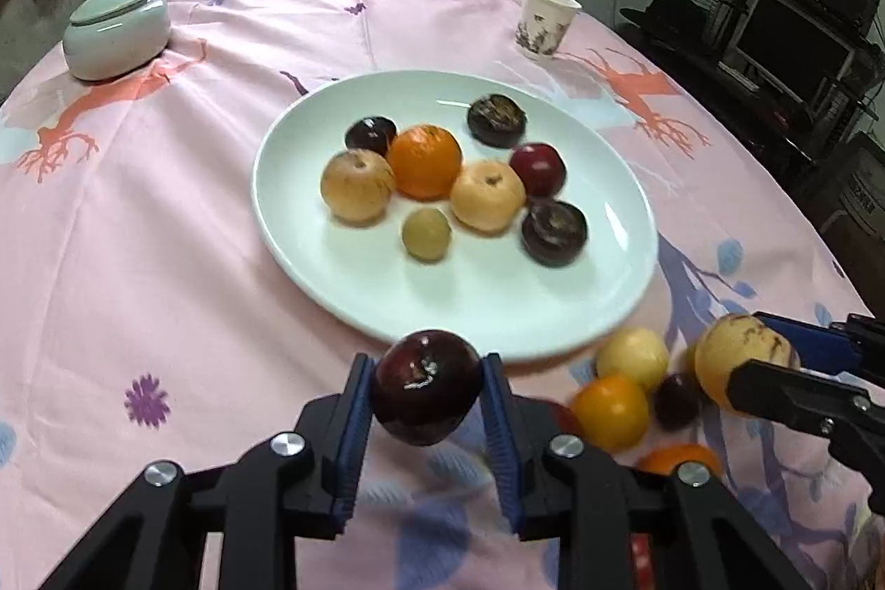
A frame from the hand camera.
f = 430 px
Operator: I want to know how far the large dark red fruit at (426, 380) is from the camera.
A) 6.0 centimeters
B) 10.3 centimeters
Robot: B
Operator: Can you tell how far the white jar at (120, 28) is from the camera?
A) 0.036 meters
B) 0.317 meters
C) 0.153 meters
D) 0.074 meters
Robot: B
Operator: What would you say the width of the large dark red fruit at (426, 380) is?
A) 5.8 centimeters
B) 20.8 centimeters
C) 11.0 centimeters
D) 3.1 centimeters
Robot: D
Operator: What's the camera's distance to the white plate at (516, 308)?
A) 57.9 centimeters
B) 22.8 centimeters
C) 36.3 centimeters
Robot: B
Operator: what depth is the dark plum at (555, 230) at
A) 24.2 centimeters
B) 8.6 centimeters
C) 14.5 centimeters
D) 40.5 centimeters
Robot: A
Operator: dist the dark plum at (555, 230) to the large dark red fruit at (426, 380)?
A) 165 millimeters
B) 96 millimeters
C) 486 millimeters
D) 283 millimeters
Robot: A
